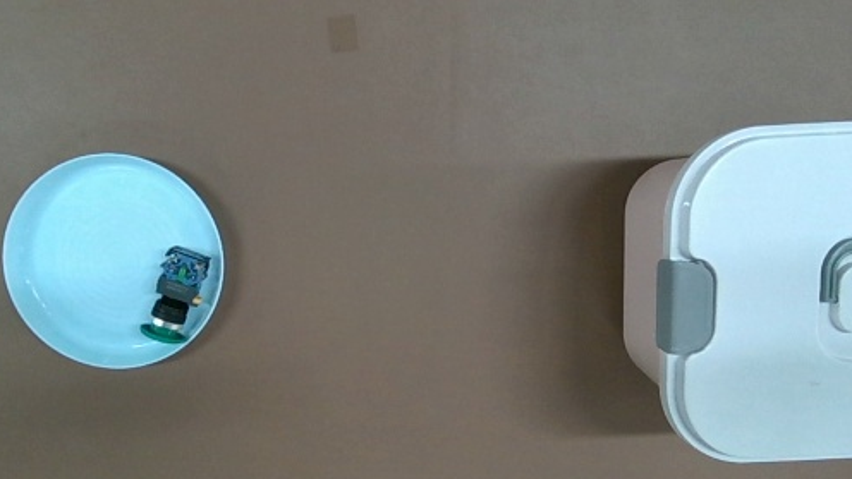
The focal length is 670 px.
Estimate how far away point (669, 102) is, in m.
0.576
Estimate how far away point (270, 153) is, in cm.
57.1
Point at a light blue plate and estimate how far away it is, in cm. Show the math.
Location: (91, 229)
Edge pixels: (4, 260), (222, 260)
Size in pixels = 222 − 4 = 218 px
True size ≈ 18.5 cm
Depth = focal length × true size / size in pixels = 670 × 18.5 / 218 = 56.9 cm
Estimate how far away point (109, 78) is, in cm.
55.8
